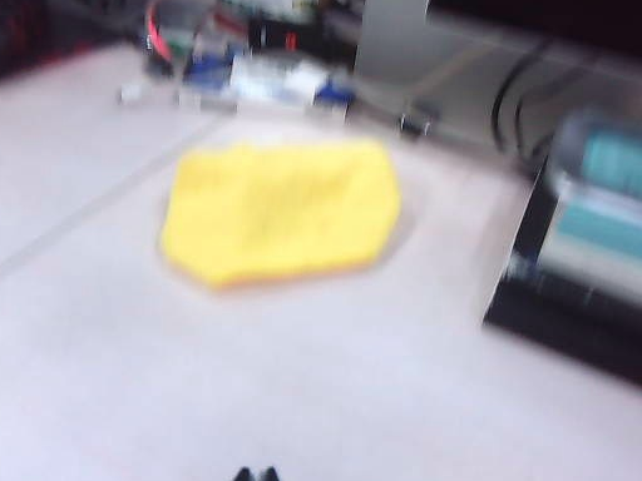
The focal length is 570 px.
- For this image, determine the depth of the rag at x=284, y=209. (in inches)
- Roughly 18.1 inches.
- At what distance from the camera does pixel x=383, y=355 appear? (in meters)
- 0.394 meters, roughly.
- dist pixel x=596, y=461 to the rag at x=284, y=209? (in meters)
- That's roughly 0.278 meters.
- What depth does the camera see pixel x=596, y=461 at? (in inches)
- The depth is 13.8 inches.
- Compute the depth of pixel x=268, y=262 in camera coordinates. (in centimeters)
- 43.1 centimeters, roughly.
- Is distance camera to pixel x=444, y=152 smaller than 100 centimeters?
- Yes.
